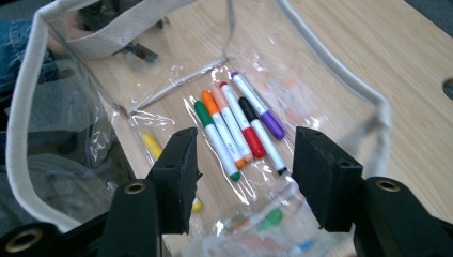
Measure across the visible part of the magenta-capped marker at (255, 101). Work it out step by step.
Real size ≈ 13.5 cm
Endpoints: (232, 72), (284, 137)
Size in the image = sqrt((284 - 232)^2 + (137 - 72)^2) = 83 px
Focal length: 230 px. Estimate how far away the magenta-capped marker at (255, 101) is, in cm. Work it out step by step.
Distance = focal length * real size / size in the image = 230 * 13.5 / 83 = 37.4 cm
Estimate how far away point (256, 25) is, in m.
0.441
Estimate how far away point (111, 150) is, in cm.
36.1
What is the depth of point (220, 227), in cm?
30.4
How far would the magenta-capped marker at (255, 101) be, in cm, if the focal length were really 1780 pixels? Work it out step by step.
Distance = focal length * real size / size in the image = 1780 * 13.5 / 83 = 289.5 cm
